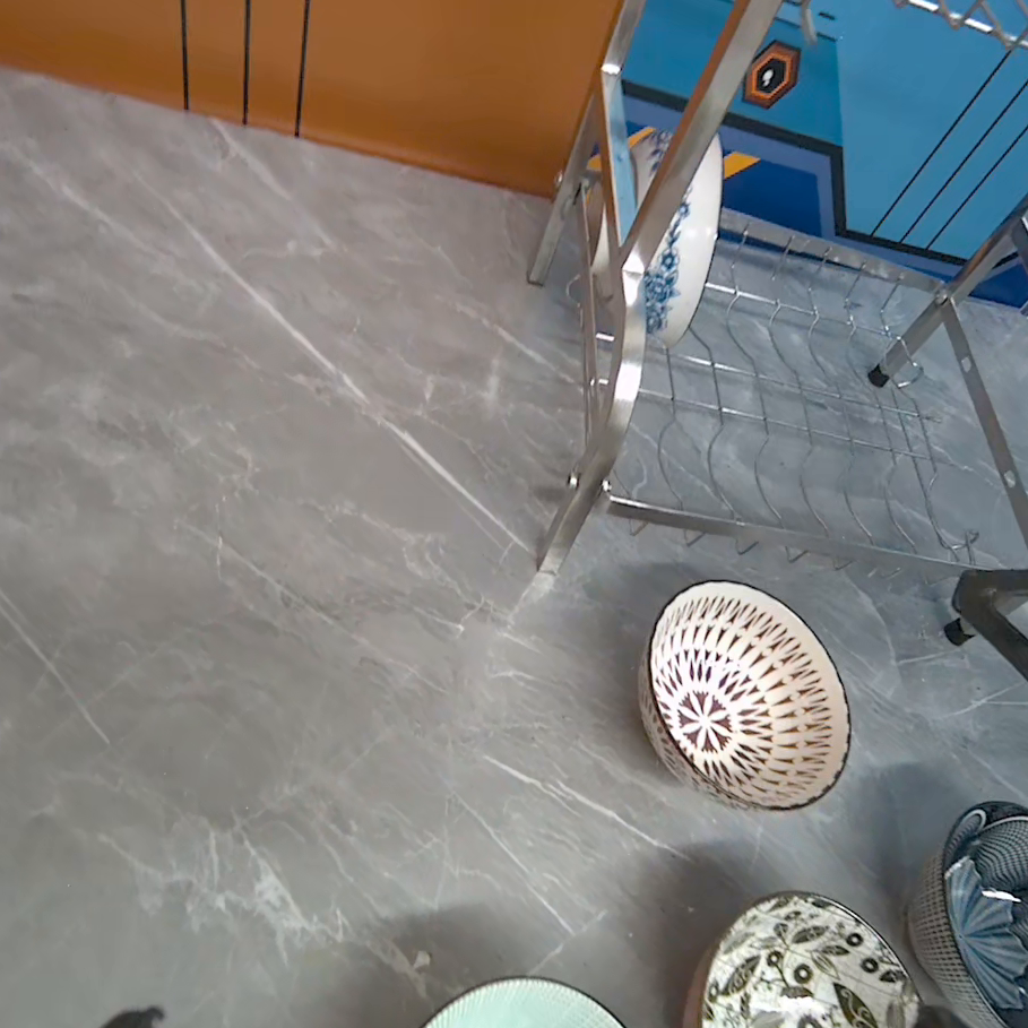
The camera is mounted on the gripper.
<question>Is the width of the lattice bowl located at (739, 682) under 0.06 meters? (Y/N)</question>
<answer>N</answer>
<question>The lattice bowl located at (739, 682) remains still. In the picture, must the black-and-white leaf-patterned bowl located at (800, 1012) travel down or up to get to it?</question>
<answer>up</answer>
